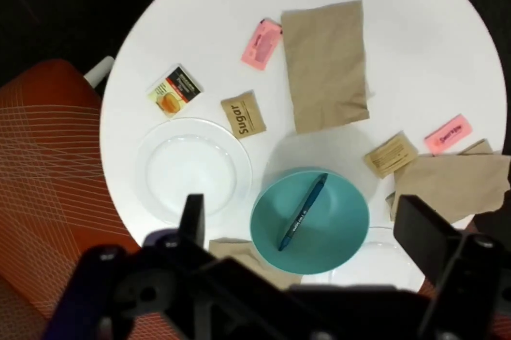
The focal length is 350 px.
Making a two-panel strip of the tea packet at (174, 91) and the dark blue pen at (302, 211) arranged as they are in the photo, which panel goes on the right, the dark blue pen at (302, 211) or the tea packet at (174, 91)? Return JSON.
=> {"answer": "the dark blue pen"}
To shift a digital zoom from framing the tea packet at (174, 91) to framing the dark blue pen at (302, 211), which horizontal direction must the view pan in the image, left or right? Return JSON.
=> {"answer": "right"}
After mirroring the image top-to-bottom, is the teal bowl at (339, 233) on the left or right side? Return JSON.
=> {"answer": "right"}
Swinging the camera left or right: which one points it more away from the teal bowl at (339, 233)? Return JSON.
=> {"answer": "left"}
